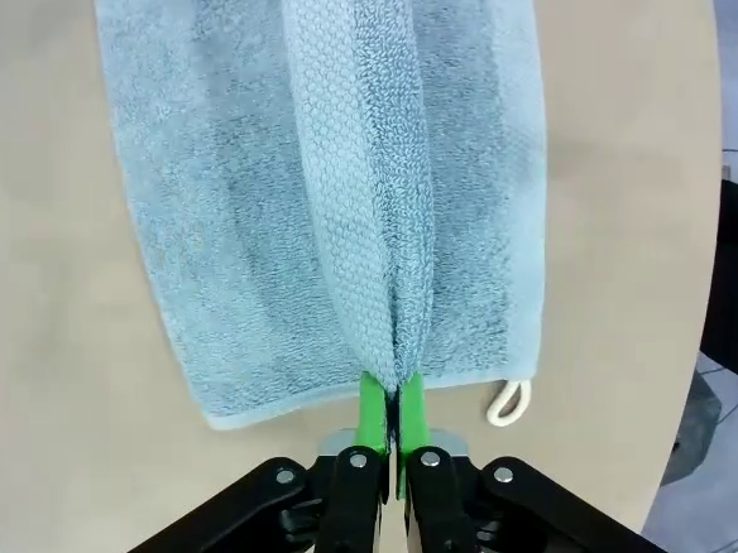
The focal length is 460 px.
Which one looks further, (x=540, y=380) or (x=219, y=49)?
(x=540, y=380)

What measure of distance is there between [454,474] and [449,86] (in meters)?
0.14

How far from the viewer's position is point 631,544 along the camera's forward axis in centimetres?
7.0

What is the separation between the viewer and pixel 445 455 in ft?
0.34

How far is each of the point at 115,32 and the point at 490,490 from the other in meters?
0.21

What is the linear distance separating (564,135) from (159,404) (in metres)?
0.23

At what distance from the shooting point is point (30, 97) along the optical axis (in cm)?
16.2

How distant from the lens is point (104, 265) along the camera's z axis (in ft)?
0.63

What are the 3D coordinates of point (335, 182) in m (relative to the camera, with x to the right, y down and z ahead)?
(-0.011, -0.030, 0.143)

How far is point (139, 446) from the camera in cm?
22.8

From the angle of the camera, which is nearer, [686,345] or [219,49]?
[219,49]

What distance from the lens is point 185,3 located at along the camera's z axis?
0.15m

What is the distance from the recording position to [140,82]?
6.47 inches

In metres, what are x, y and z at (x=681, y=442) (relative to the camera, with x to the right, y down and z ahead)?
(0.729, 0.381, 0.841)

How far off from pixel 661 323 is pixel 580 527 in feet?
0.58

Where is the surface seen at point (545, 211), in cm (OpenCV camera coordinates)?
(7.7, -2.9, 18.9)

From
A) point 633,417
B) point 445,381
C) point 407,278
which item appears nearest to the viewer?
point 407,278

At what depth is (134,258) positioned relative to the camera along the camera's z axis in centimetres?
19.1

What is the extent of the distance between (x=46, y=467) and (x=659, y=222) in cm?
39.8

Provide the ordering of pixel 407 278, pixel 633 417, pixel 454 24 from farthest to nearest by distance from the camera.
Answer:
pixel 633 417
pixel 454 24
pixel 407 278

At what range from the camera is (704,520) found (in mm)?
1587

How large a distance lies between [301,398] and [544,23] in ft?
0.67

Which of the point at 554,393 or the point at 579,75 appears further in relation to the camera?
the point at 554,393
